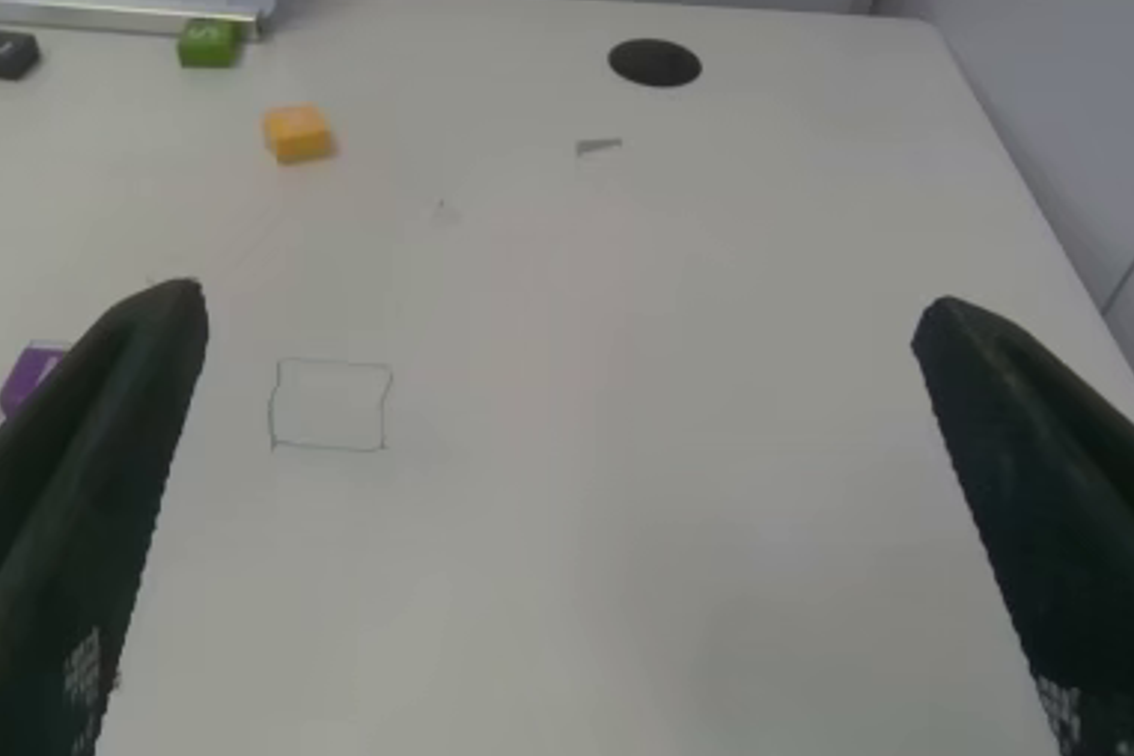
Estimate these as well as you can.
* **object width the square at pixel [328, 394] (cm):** 5
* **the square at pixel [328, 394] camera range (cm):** 41
